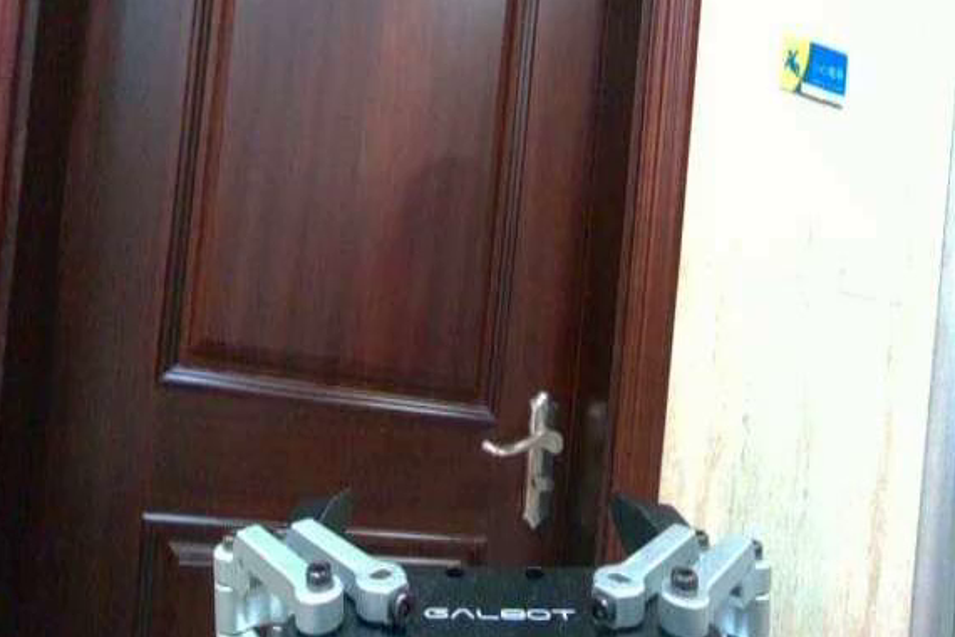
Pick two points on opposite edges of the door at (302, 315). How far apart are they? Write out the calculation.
Physical size ≈ 68.5 cm
Edge pixels: (57, 298), (580, 336)
Apparent size = √((580 − 57)² + (336 − 298)²) = 524 px
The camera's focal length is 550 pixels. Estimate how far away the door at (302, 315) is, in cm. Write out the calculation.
Distance = focal length × physical size / apparent size = 550 × 68.5 / 524 = 71.9 cm
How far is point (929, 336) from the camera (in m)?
0.867
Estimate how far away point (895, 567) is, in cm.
84.9
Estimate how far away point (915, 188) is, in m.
0.862
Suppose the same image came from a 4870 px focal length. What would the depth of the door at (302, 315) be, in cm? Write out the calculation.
Distance = focal length × physical size / apparent size = 4870 × 68.5 / 524 = 636.6 cm
